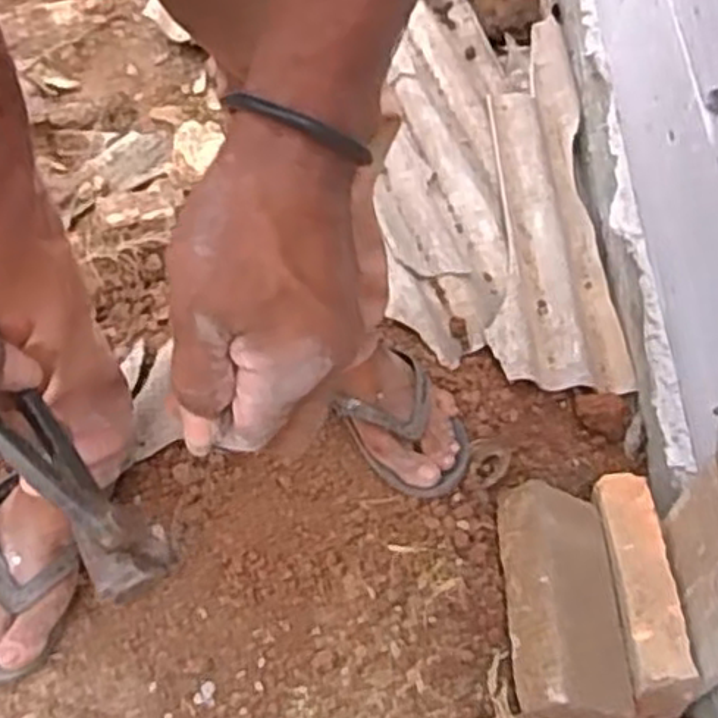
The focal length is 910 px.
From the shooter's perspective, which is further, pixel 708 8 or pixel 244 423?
pixel 708 8

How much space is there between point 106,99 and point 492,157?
19.34 inches

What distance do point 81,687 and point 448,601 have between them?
0.313m

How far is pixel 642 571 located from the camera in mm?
813

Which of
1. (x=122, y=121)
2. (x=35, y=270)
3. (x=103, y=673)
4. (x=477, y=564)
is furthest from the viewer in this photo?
(x=122, y=121)

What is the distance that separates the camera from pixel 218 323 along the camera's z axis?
0.320m

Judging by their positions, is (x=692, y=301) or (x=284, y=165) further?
(x=692, y=301)

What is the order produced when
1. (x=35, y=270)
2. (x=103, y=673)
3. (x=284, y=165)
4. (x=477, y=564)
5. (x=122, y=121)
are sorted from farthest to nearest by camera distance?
(x=122, y=121), (x=477, y=564), (x=103, y=673), (x=35, y=270), (x=284, y=165)

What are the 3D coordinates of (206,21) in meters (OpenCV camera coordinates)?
(-0.099, -0.219, 0.605)

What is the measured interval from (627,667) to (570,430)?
288mm

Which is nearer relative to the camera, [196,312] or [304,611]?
[196,312]

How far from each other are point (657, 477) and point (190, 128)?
2.166 feet

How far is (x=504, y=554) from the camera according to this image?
0.826 metres

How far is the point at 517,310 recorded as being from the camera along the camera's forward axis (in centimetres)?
101.9

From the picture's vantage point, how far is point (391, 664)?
753 millimetres

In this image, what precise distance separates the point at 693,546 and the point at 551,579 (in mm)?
135

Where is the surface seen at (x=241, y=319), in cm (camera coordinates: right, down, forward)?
(-4.0, -1.3, 31.5)

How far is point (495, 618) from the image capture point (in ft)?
2.635

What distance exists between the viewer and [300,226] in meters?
0.323

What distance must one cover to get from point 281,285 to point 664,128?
720 millimetres

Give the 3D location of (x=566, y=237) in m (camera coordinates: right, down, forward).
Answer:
(0.254, -0.149, 1.104)

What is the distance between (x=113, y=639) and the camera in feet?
2.508

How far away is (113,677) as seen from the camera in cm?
74.6
